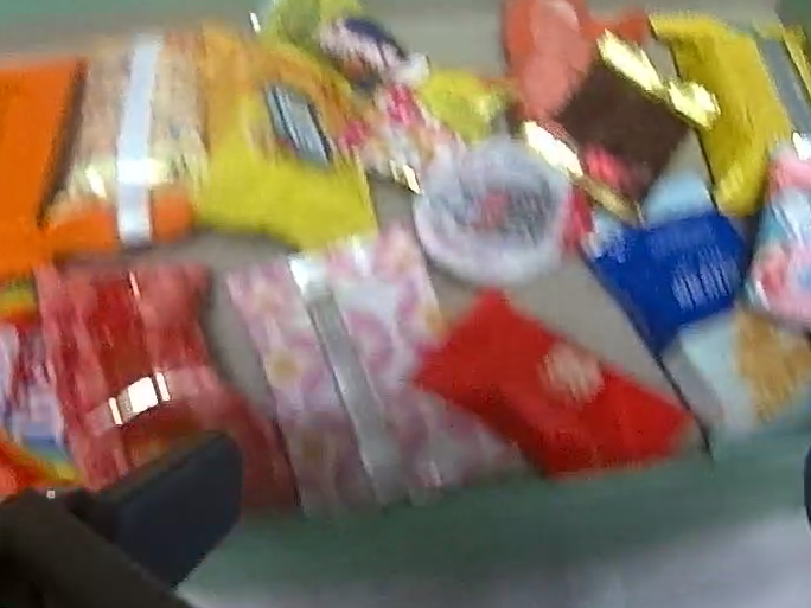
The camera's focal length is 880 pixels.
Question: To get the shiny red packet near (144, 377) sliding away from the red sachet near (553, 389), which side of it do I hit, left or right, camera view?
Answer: right

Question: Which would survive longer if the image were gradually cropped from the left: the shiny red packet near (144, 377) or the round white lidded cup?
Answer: the round white lidded cup

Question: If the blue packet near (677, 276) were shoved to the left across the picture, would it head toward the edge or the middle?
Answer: the middle

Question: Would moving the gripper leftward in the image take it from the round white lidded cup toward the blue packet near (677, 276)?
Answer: no

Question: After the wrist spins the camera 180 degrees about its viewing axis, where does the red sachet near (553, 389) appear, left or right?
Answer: left

